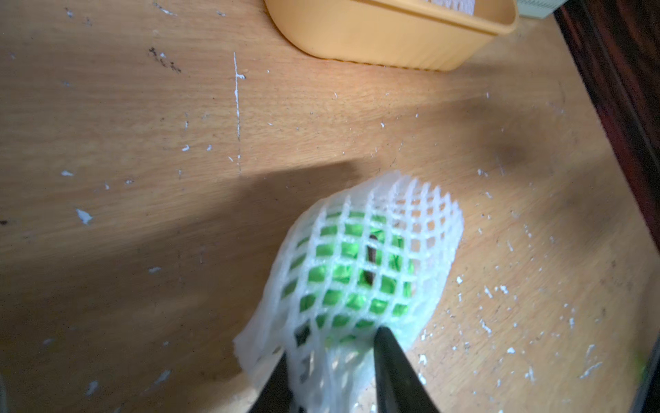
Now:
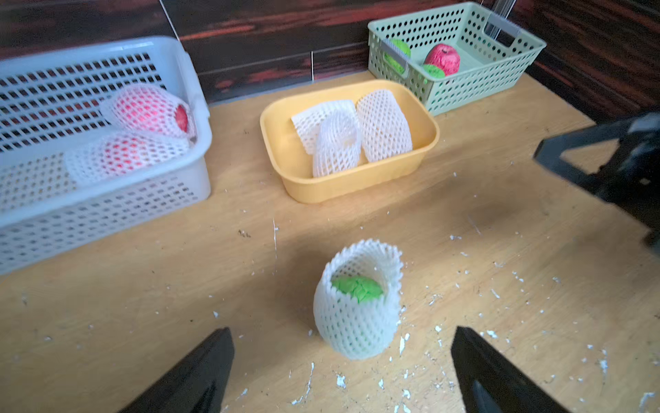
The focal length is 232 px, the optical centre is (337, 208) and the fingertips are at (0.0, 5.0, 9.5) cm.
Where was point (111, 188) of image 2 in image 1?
out of view
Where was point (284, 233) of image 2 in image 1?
[255, 89]
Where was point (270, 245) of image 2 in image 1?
[225, 103]
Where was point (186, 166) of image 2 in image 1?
out of view
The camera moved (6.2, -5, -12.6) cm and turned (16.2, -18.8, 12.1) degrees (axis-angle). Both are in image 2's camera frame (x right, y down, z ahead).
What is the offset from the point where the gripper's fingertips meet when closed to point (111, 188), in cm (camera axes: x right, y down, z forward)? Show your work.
In image 1: out of view, so can't triangulate
Estimated depth ≈ 21.2 cm
Right of the camera ≈ -20.8 cm
Down from the camera ≈ -1.8 cm
From the fingertips = (right, down, depth) - fingertips = (-20.8, -1.8, 21.2) - (0.0, 5.0, 9.5) = (-20.8, -6.8, 11.7) cm
Is that point where the fingertips would close? no
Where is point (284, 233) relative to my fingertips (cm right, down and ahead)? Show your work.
In image 1: (255, 89)
Lens distortion: small, but non-square pixels can throw off triangulation
Estimated depth ≈ 31.0 cm
Right of the camera ≈ -7.2 cm
Down from the camera ≈ 3.0 cm
From the fingertips = (right, down, depth) - fingertips = (-7.2, 3.0, 31.0) - (0.0, 5.0, 9.5) = (-7.2, -2.0, 21.5) cm
Is that point where the fingertips would close? no
